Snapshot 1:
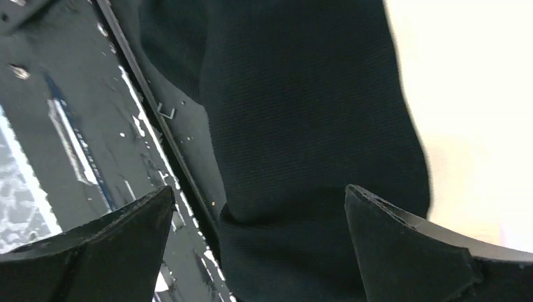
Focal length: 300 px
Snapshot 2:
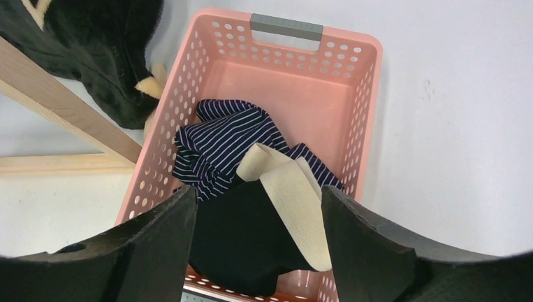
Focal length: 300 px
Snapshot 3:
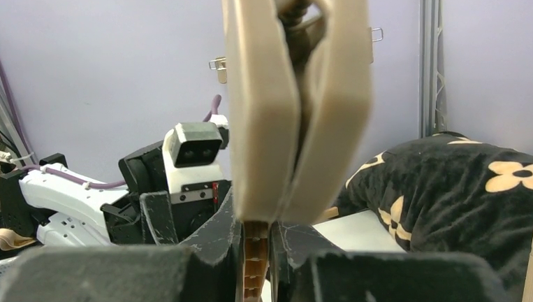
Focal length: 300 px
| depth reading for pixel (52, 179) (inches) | 17 |
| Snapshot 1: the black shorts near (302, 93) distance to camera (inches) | 7 |
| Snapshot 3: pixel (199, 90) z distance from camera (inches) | 28 |
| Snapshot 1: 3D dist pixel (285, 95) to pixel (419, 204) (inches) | 4 |
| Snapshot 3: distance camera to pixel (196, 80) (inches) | 28 |
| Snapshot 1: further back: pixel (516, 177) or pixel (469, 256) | pixel (516, 177) |
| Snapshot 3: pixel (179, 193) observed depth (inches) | 11 |
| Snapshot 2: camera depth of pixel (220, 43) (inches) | 15 |
